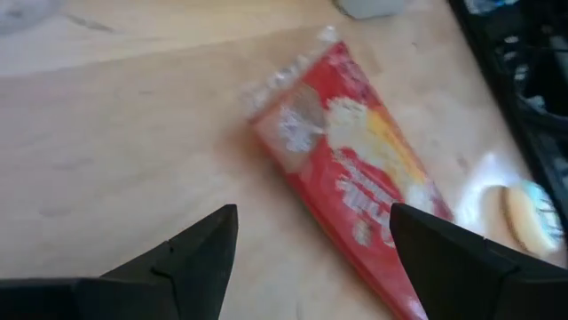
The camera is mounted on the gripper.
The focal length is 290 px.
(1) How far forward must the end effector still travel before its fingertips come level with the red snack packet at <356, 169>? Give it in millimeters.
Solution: 37 millimeters
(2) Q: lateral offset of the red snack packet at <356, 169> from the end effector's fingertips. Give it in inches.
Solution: 1.0 inches right
